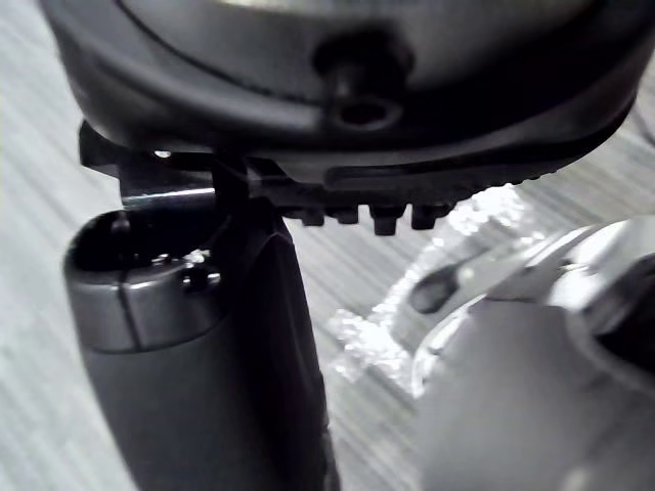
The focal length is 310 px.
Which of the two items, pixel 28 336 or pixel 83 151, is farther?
pixel 28 336

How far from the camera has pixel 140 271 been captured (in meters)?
0.047

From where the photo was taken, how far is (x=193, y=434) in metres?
0.054

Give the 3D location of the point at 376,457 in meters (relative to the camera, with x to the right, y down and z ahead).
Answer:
(0.085, 0.412, 0.618)

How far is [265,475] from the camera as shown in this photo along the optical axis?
2.49 inches

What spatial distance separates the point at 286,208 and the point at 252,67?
43 millimetres

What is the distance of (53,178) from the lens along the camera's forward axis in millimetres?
733

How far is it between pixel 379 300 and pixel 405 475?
34.8cm

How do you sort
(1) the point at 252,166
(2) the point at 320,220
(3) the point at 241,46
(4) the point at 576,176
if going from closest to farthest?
1. (3) the point at 241,46
2. (1) the point at 252,166
3. (2) the point at 320,220
4. (4) the point at 576,176

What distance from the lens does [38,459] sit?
0.795 meters

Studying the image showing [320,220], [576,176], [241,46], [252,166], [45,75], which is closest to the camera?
[241,46]

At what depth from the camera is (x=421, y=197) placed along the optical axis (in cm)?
8.6

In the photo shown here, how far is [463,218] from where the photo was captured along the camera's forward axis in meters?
0.575

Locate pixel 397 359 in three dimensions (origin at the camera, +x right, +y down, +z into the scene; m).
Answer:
(0.124, 0.211, 0.601)

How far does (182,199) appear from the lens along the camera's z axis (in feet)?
0.205

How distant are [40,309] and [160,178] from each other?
98.8 centimetres

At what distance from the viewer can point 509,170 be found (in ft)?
0.224

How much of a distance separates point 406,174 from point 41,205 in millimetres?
990

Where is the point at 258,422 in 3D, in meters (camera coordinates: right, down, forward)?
(-0.015, 0.034, 0.061)

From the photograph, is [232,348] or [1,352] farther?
[1,352]

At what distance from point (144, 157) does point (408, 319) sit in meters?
0.581

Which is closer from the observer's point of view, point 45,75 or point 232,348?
point 232,348

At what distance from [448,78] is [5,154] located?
1.115 m
